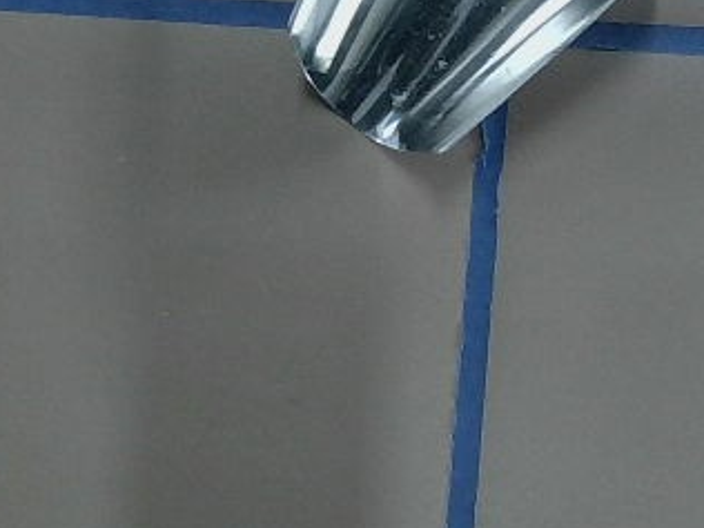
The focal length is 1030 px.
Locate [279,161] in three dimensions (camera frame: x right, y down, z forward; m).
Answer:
(-0.026, -0.037, 0.370)

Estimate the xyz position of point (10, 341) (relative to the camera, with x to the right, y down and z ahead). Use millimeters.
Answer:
(-125, 28, 389)

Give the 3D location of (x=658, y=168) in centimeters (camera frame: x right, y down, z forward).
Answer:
(10.6, -3.3, 35.1)

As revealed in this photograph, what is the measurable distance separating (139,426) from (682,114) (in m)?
0.223

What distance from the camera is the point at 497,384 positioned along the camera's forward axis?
36.5 cm

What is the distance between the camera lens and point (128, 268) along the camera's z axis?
0.381 metres

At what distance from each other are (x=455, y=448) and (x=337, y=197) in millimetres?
98

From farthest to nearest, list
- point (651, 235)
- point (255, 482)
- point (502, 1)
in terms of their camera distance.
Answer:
point (255, 482) → point (651, 235) → point (502, 1)

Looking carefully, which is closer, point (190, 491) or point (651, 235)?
point (651, 235)

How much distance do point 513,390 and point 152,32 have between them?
0.599ft

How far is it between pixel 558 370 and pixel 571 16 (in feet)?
0.402

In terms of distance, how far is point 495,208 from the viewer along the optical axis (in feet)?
1.183

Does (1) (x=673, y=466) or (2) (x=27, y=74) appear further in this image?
(2) (x=27, y=74)

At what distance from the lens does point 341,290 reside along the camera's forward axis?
37.0 cm

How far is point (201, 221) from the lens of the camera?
1.233 feet

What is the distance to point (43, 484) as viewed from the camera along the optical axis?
0.391 meters

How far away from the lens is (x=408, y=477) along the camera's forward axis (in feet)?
1.220

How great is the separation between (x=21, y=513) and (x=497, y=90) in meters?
0.231

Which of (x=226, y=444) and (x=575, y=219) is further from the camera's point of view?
(x=226, y=444)

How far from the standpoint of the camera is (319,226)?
37.0cm

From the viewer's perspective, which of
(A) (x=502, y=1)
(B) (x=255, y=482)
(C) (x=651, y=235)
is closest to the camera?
(A) (x=502, y=1)

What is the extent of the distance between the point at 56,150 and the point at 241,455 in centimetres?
13.0

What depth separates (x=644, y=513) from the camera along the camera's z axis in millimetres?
360
